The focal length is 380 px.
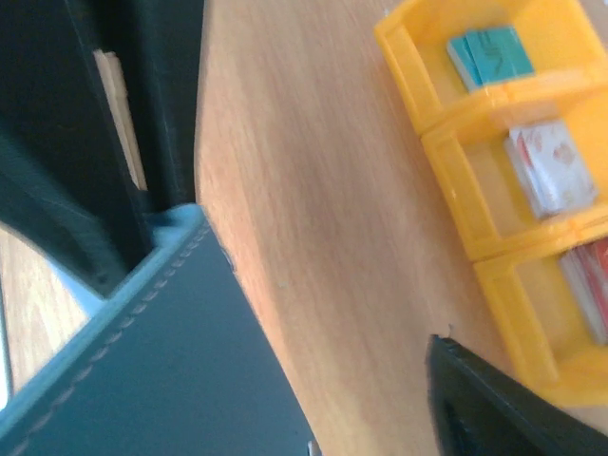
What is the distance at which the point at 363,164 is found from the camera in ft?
1.15

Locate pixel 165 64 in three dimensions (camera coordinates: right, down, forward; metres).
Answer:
(-0.026, -0.030, 0.070)

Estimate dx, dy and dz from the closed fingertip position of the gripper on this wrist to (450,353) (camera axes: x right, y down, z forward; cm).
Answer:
(3.5, -0.3, -0.7)

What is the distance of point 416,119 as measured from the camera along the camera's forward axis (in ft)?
1.10

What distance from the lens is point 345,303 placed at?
0.31m

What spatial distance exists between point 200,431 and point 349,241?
0.895ft

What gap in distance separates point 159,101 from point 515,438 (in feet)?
0.29

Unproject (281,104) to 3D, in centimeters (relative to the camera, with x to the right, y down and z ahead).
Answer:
(-1.9, -11.4, 35.3)

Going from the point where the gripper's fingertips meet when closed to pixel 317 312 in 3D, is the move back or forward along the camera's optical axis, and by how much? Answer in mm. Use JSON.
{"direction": "forward", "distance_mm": 213}

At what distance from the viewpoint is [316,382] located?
0.964ft

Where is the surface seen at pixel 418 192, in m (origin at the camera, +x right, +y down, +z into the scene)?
(0.111, -0.031, 0.353)

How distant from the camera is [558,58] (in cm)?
36.5

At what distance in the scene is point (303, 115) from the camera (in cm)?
35.4

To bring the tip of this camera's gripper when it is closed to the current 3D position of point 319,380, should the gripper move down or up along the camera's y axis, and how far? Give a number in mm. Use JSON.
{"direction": "down", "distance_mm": 89}

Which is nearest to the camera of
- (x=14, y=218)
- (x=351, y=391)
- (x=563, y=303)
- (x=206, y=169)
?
(x=14, y=218)

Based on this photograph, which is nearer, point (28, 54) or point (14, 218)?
point (28, 54)

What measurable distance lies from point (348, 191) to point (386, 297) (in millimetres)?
100

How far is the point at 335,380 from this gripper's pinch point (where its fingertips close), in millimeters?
222

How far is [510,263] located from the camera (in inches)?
11.51

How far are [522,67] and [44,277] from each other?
48.5cm

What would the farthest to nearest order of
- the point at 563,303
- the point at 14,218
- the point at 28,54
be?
1. the point at 563,303
2. the point at 14,218
3. the point at 28,54

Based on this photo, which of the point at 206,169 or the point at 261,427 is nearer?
the point at 261,427

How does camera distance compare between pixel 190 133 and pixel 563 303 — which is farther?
pixel 563 303

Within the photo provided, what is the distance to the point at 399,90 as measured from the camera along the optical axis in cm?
35.0

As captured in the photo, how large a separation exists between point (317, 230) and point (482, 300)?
16.2 cm

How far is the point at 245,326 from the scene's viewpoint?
0.09 meters

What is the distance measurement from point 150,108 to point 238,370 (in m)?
0.06
